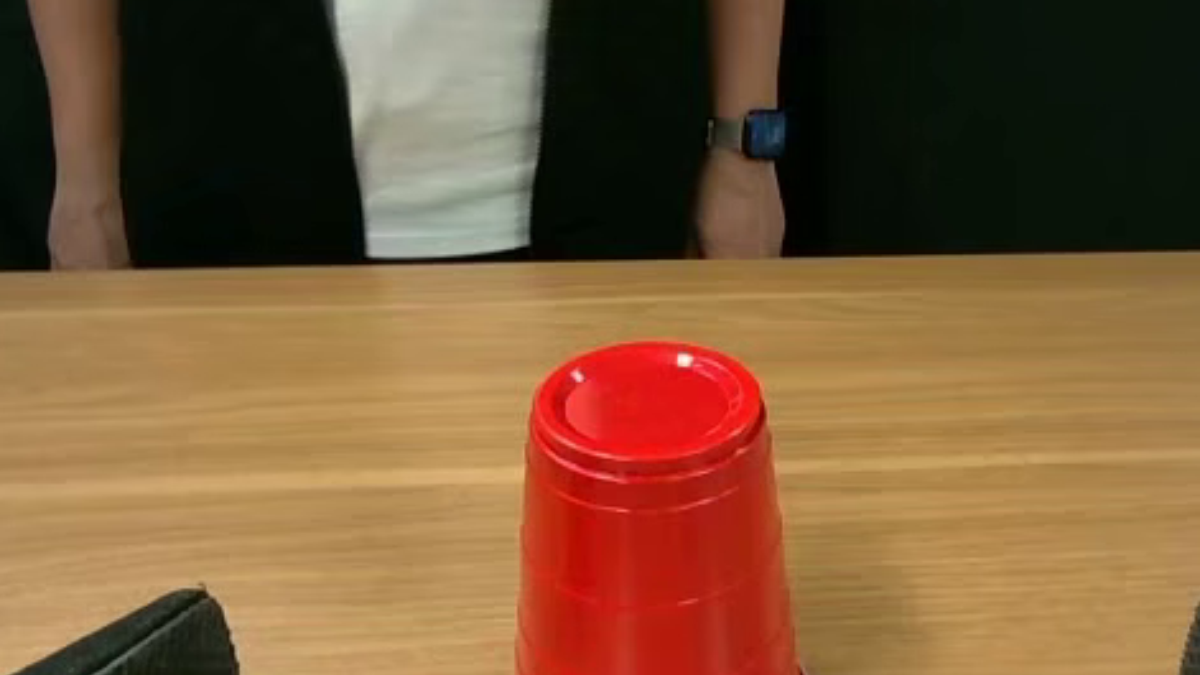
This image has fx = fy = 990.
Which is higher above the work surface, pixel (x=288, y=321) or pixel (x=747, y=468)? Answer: Pixel (x=747, y=468)
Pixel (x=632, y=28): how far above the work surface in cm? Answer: 13.4cm
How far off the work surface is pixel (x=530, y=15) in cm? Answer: 14.4cm
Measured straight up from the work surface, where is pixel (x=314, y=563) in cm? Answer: 0.0cm
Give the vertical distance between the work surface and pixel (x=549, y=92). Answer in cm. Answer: 9.3cm
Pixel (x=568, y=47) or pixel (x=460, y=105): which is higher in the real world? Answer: Pixel (x=568, y=47)
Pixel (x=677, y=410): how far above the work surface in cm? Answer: 11.3cm
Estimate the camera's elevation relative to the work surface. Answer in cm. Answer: 25.2cm
